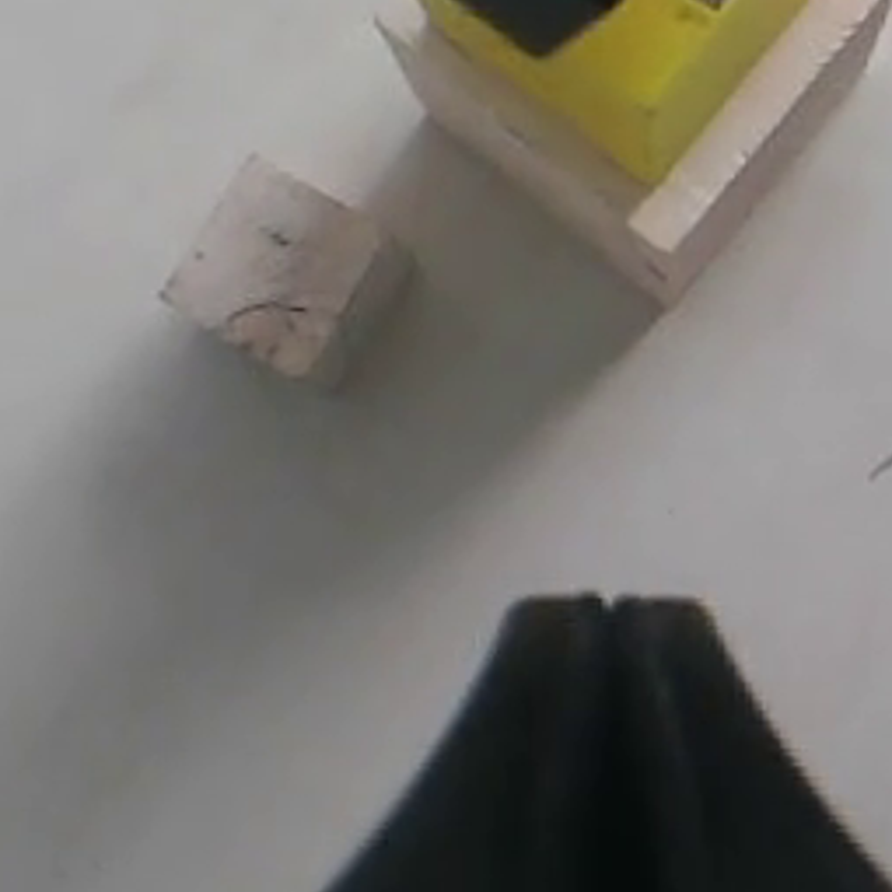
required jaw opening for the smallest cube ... 1.8 inches
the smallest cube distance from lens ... 15.3 inches
